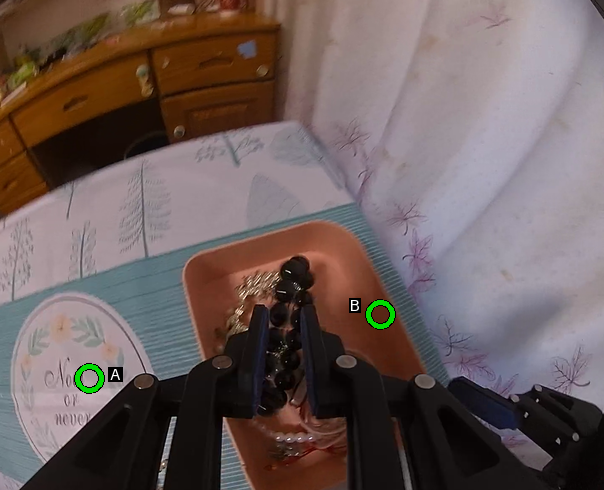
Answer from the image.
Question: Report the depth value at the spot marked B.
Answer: The depth is 0.181 m.

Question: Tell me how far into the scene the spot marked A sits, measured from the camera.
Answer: Somewhere near 0.142 m.

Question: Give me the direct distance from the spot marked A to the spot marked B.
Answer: Approximately 0.250 m.

